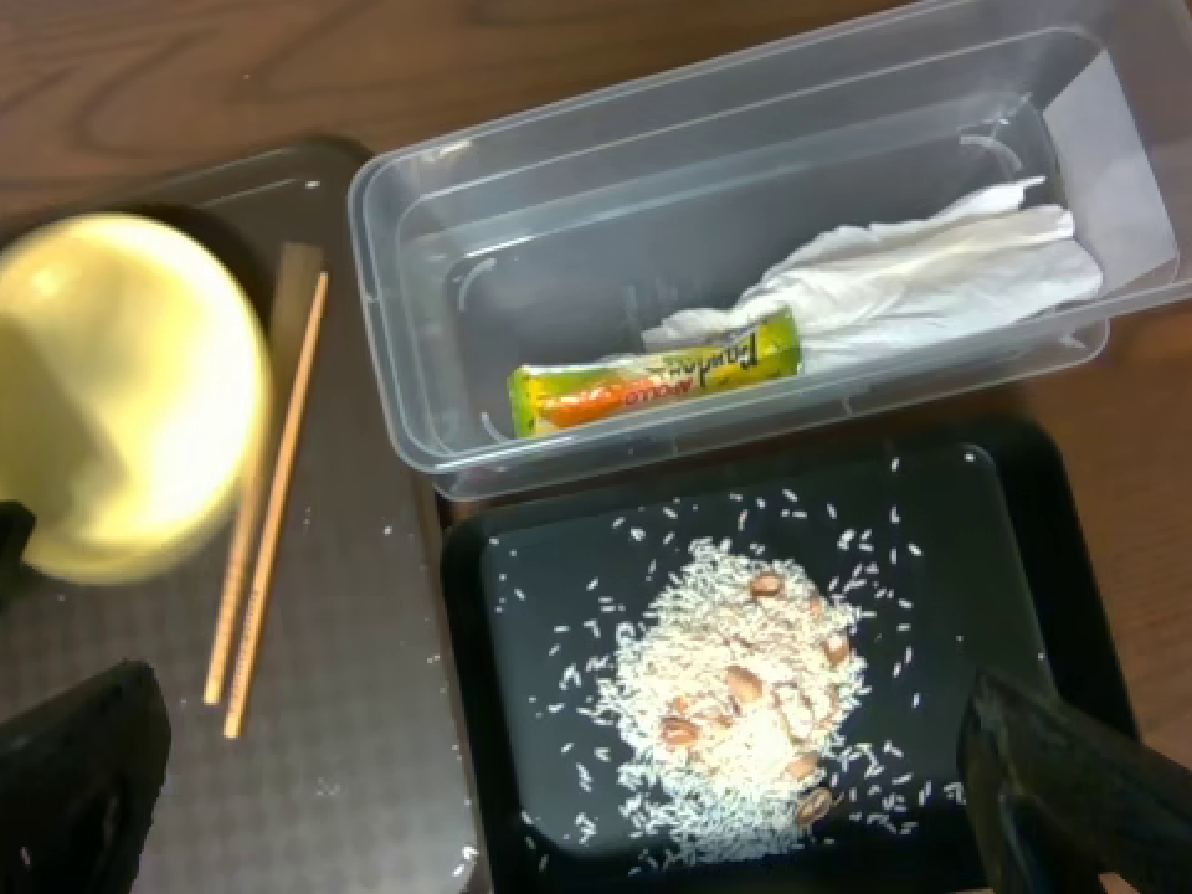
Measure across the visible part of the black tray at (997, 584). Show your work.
Actual span ~ 28.2 cm
Edge pixels: (470, 738), (1107, 633)
Apparent span = sqrt((1107 - 470)**2 + (738 - 633)**2) = 646 px
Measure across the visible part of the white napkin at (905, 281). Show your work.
Actual span ~ 19.2 cm
Edge pixels: (652, 350), (1072, 236)
Apparent span = sqrt((1072 - 652)**2 + (350 - 236)**2) = 435 px
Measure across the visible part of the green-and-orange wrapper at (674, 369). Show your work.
Actual span ~ 13.2 cm
Edge pixels: (512, 404), (799, 343)
Apparent span = sqrt((799 - 512)**2 + (404 - 343)**2) = 293 px
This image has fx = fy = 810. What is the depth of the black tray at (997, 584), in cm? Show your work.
Distance from the camera = focal length * actual span / apparent span = 810 * 28.2 / 646 = 35.4 cm
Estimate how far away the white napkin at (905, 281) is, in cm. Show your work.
Distance from the camera = focal length * actual span / apparent span = 810 * 19.2 / 435 = 35.8 cm
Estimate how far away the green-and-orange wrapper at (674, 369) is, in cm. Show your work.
Distance from the camera = focal length * actual span / apparent span = 810 * 13.2 / 293 = 36.5 cm
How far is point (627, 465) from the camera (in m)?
0.390
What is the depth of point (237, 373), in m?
0.420
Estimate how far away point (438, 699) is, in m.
0.388
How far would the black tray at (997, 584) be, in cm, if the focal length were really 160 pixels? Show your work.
Distance from the camera = focal length * actual span / apparent span = 160 * 28.2 / 646 = 7.0 cm
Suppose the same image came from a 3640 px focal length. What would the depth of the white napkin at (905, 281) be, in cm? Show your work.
Distance from the camera = focal length * actual span / apparent span = 3640 * 19.2 / 435 = 160.7 cm
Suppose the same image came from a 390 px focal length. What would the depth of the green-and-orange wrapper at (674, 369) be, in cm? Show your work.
Distance from the camera = focal length * actual span / apparent span = 390 * 13.2 / 293 = 17.6 cm
